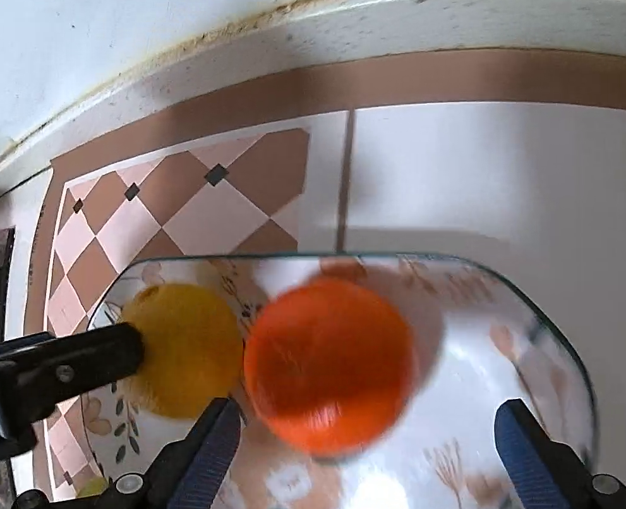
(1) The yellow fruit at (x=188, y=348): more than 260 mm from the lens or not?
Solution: Nope.
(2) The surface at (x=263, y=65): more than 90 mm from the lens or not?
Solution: Yep.
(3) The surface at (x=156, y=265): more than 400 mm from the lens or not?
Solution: Nope.
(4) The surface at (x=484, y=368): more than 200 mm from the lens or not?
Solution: Nope.
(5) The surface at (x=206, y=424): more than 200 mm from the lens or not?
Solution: Nope.
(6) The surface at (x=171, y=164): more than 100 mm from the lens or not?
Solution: Yep.
